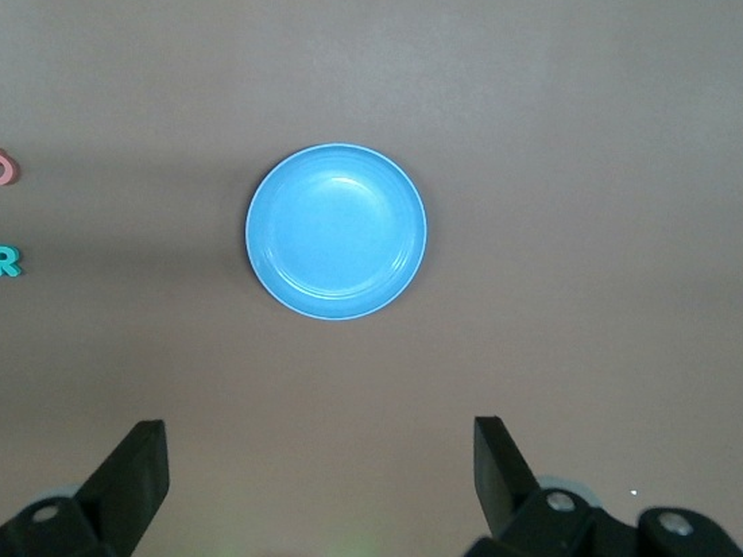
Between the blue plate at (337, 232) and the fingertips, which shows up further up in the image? the blue plate at (337, 232)
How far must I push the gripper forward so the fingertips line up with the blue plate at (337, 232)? 16.9 in
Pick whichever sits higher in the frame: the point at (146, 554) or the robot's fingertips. the robot's fingertips
